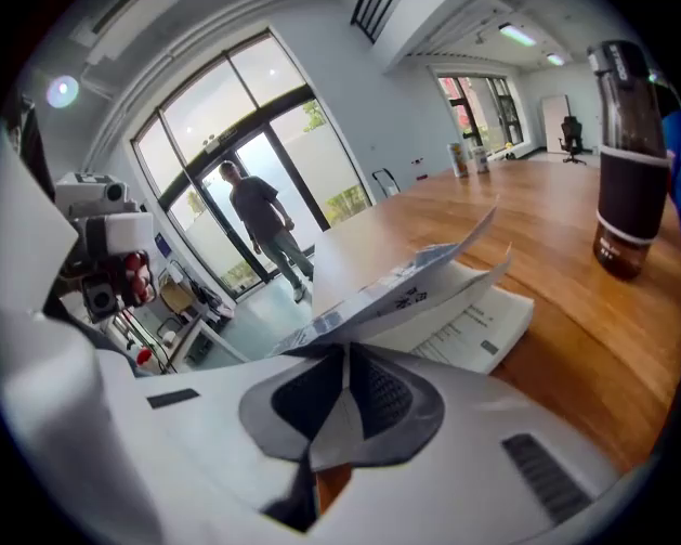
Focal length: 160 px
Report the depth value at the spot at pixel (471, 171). roughly 53.1 centimetres
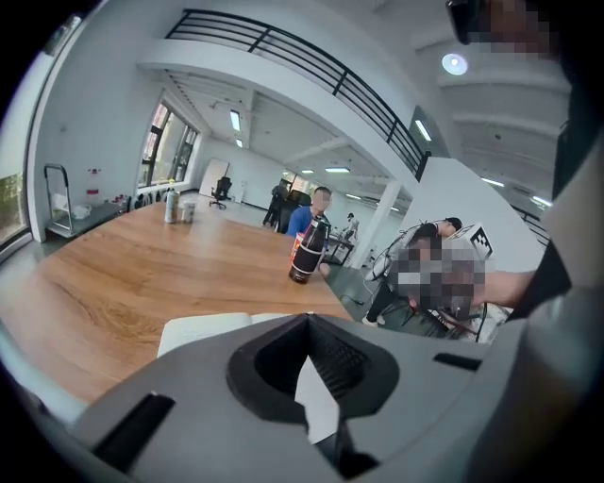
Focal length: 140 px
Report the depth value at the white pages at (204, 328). roughly 23.0 centimetres
